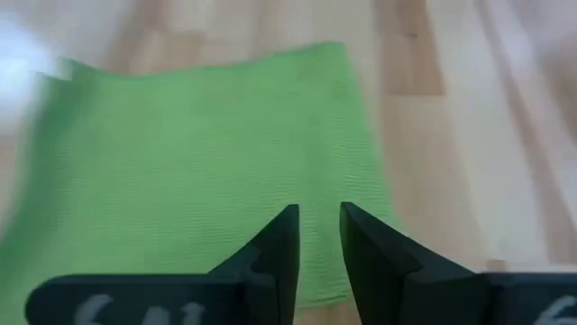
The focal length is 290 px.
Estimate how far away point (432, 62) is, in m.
0.20
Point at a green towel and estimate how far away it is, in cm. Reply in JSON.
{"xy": [175, 154], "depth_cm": 18.3}
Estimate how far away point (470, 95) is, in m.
0.19
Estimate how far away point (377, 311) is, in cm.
7.2
